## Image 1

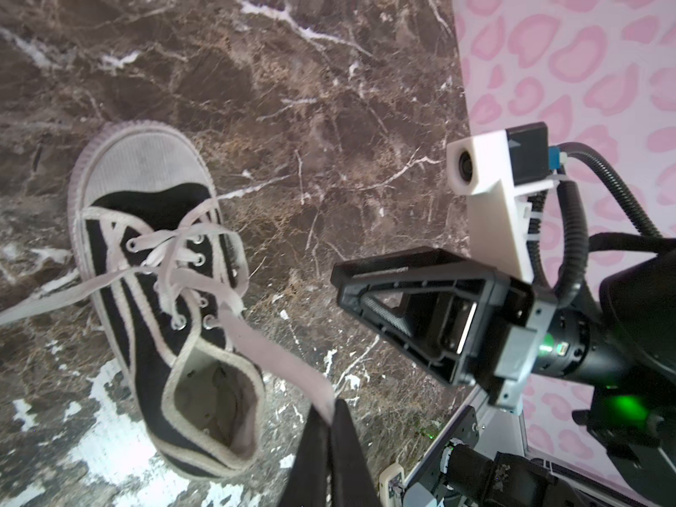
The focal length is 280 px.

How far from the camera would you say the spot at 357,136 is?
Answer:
365 mm
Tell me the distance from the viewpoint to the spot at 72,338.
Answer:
189 mm
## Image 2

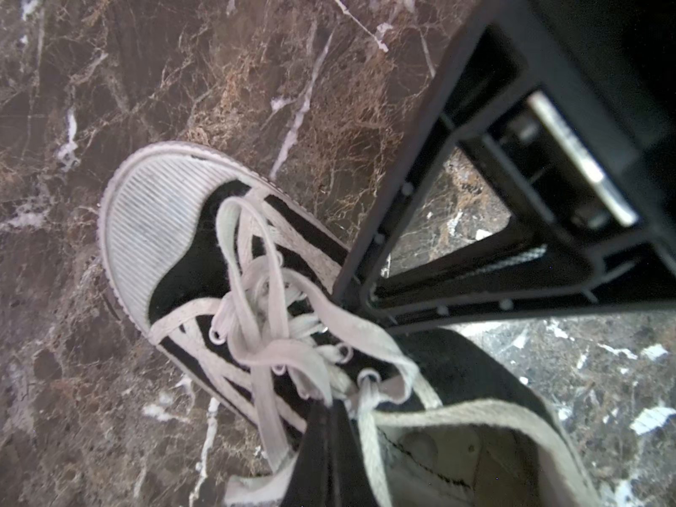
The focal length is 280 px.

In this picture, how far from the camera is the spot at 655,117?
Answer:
46 mm
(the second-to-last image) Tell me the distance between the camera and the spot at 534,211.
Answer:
184 mm
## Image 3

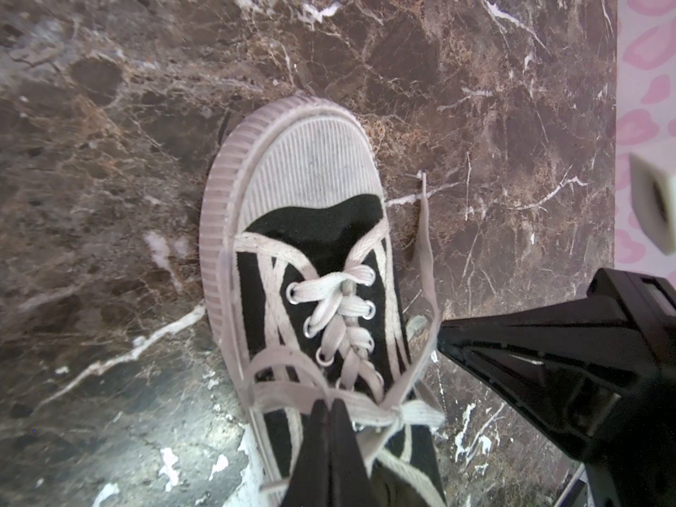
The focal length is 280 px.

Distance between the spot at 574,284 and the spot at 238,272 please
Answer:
470 mm
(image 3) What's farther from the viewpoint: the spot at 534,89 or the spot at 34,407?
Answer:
the spot at 534,89
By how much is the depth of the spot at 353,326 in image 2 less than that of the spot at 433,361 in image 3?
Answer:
147 mm
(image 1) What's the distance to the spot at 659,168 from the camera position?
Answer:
452 mm
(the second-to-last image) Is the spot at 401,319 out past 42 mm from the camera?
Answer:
yes
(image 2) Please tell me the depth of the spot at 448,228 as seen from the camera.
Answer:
166 mm
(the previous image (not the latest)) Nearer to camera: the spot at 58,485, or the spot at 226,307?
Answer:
the spot at 226,307
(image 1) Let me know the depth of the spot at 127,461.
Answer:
208 mm
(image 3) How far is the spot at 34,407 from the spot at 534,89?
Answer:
446 mm
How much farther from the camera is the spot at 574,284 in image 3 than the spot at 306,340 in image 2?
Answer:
296 mm
